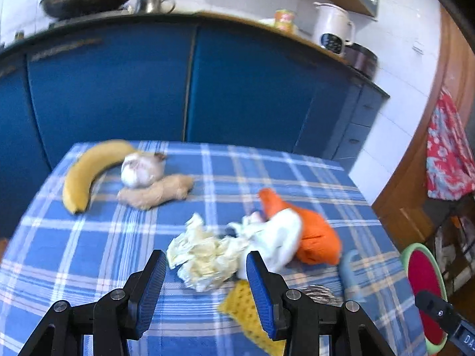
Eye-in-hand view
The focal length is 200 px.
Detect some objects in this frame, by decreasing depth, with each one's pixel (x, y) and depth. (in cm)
1. ginger root: [177, 186], 23.3 cm
2. garlic bulb: [138, 170], 23.3 cm
3. yellow banana: [79, 178], 21.3 cm
4. orange cloth: [319, 243], 15.9 cm
5. crumpled white paper: [206, 260], 14.5 cm

